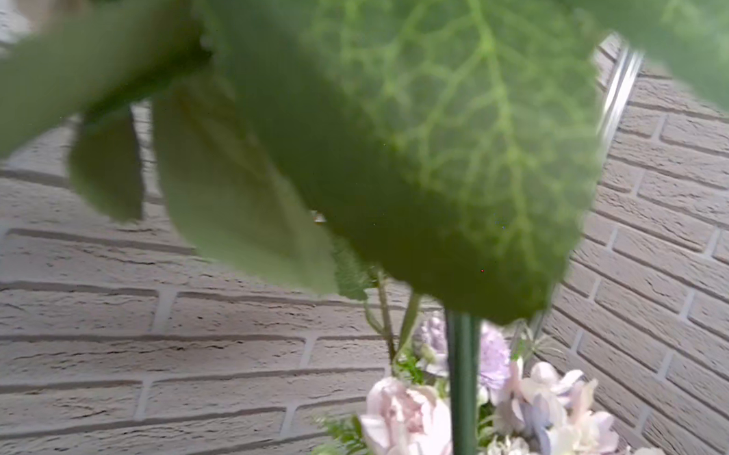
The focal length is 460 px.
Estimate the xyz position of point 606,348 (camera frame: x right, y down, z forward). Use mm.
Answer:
(408, 192, 712)

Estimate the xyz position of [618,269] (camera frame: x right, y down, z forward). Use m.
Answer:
(0.430, 0.067, 0.711)

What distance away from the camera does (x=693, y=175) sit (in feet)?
2.048

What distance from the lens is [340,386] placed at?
0.685 meters

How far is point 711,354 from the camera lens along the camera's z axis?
57.5 cm

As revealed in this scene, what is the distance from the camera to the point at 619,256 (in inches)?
28.08

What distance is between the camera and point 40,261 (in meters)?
0.476

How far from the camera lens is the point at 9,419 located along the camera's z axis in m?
0.507

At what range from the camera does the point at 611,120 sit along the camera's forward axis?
749 mm

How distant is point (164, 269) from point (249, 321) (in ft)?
0.367

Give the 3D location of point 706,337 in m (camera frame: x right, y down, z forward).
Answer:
(0.496, 0.152, 0.583)

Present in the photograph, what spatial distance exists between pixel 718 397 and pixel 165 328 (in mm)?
708

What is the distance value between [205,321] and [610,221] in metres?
0.628

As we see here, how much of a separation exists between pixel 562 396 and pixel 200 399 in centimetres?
46.0

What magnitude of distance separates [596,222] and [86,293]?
2.343 feet

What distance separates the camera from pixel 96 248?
49.1 cm

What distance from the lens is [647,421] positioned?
0.641m
